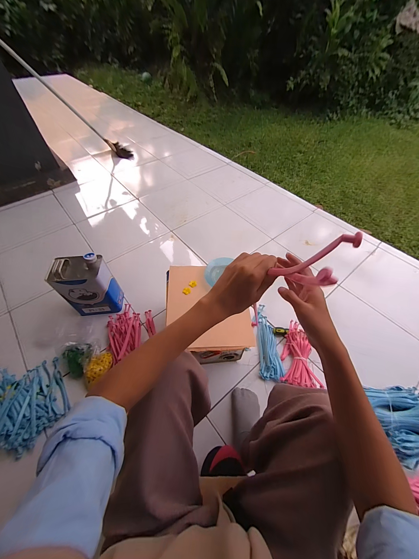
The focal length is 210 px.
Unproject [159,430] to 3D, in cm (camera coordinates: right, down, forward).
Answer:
(-8.1, 24.5, 33.8)

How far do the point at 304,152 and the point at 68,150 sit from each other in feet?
6.92

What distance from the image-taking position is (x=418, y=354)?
757 mm

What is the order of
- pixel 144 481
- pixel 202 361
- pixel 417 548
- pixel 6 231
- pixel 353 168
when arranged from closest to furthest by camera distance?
pixel 417 548 → pixel 144 481 → pixel 202 361 → pixel 6 231 → pixel 353 168

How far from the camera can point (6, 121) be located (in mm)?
1077

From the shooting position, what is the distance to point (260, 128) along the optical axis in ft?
7.79

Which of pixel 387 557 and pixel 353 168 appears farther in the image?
pixel 353 168

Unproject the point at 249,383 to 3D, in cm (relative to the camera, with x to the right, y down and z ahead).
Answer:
(13.4, 34.4, 69.4)

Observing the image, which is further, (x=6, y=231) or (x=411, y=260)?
(x=6, y=231)

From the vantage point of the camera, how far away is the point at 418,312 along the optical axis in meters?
0.96

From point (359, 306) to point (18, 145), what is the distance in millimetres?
1898

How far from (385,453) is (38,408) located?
818 millimetres

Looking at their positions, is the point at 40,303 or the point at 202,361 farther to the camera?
the point at 40,303

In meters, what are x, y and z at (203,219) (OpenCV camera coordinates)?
(-0.036, -0.347, 1.213)

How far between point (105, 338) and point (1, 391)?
0.973 feet

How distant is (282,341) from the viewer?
2.565 feet

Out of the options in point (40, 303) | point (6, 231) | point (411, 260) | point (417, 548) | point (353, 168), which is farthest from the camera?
point (353, 168)

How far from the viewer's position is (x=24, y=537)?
14.8cm

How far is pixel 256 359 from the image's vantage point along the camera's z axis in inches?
29.23

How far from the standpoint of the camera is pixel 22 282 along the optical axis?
3.335 feet

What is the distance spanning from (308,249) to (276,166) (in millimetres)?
1234

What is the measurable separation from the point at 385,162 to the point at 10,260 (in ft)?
10.07

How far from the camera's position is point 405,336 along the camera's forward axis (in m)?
0.78
